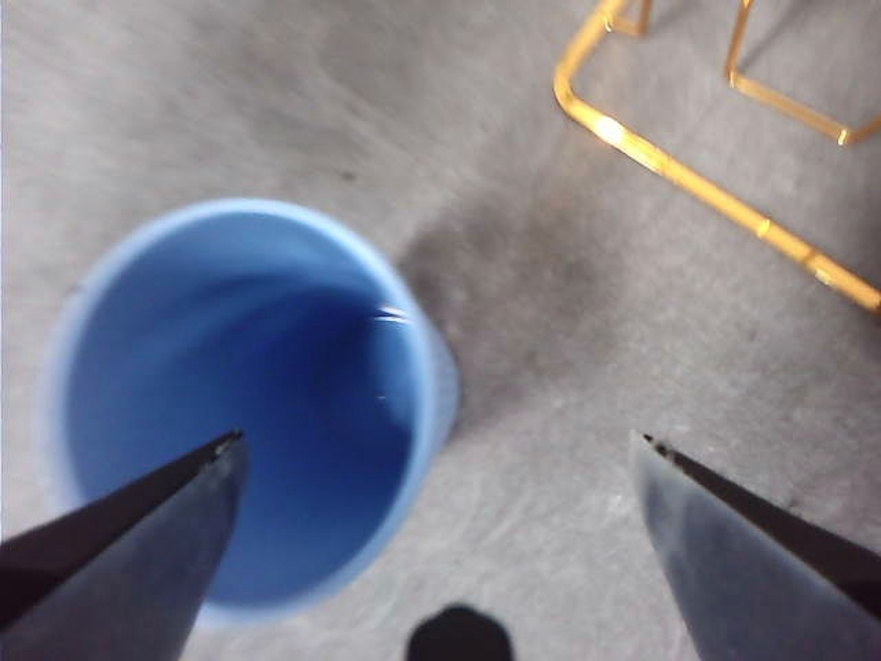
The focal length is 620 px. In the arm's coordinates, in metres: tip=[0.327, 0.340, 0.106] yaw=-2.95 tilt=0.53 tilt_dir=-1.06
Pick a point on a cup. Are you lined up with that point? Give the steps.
Cup: pixel (245, 316)
Going straight down, the gripper lands at: (450, 448)
Offset right in the picture ≈ -0.064 m
Offset up in the picture ≈ 0.034 m
Picture right, in the arm's axes = (cos(yaw), sin(yaw)) = (cos(-2.95), sin(-2.95)) = (-0.982, -0.190)
Picture up, in the arm's axes = (-sin(yaw), cos(yaw)) = (0.190, -0.982)
Move = offset right × picture right + offset up × picture up = -0.064 × (-0.982, -0.190) + 0.034 × (0.190, -0.982) = (0.069, -0.021) m
Target = tip + move = (0.327, 0.340) + (0.069, -0.021) = (0.396, 0.319) m
Distance to move = √(0.069² + (-0.021)²) = 0.072 m
Lined up (within 0.02 m)? 0.072 ≥ 0.02, so no
